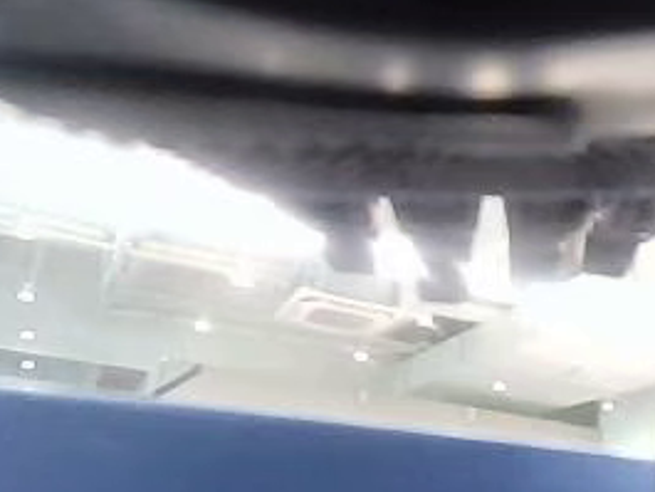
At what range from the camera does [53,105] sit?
0.06 metres

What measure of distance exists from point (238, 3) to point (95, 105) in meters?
0.01

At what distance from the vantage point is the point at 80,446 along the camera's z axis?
0.291 ft

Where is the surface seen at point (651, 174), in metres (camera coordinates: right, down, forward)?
(0.027, -0.006, 0.059)

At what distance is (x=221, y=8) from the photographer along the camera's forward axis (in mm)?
56

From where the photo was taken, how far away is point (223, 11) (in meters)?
0.06

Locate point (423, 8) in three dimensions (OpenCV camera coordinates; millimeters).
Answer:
(7, -17, 54)

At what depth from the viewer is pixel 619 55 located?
0.172ft

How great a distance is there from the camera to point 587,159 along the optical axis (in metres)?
0.06

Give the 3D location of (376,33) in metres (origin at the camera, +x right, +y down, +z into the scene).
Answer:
(0.004, -0.015, 0.056)

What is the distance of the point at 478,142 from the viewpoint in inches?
2.37

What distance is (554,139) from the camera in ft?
0.19

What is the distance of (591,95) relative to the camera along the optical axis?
55 millimetres
